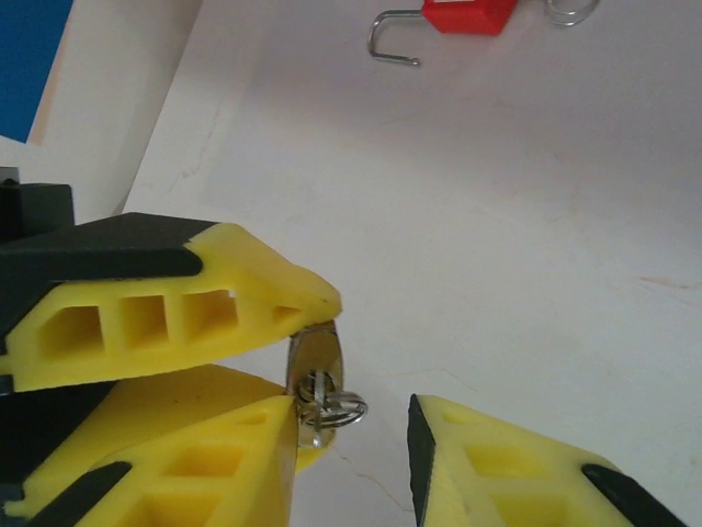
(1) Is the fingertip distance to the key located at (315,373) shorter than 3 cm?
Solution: Yes.
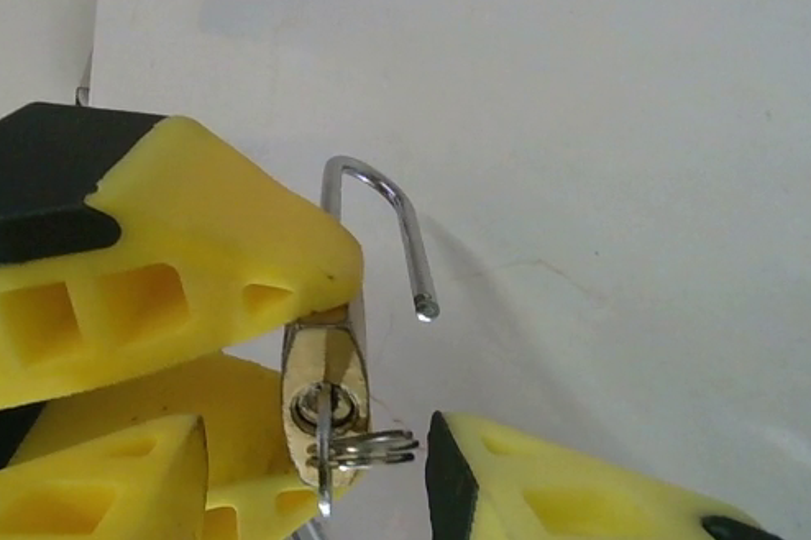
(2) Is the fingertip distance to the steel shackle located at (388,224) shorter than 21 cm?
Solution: Yes.
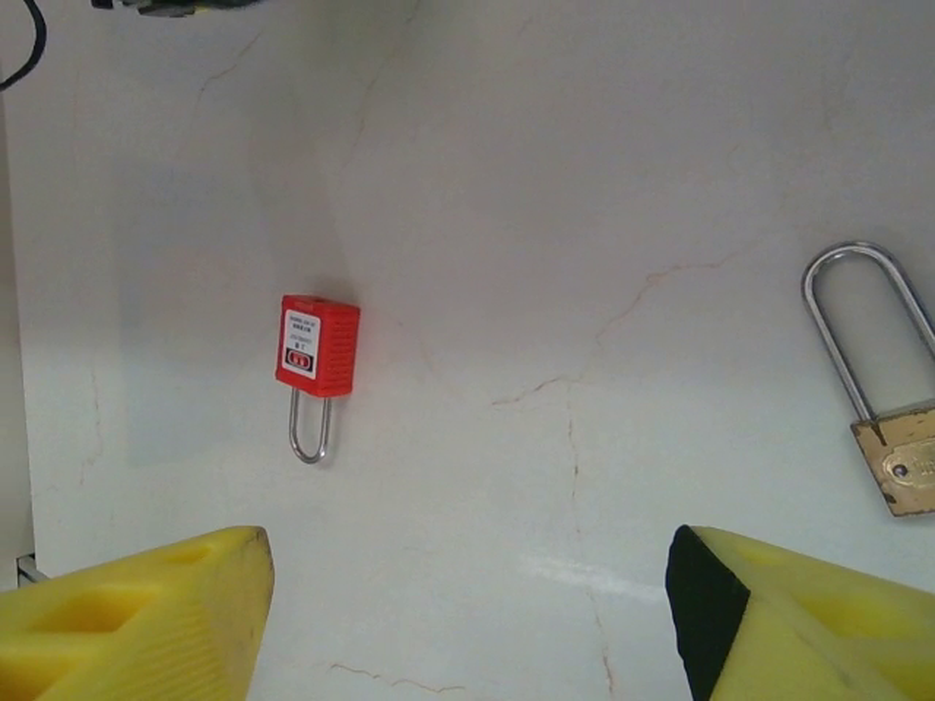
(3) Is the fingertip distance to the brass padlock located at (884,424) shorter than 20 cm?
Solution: Yes.
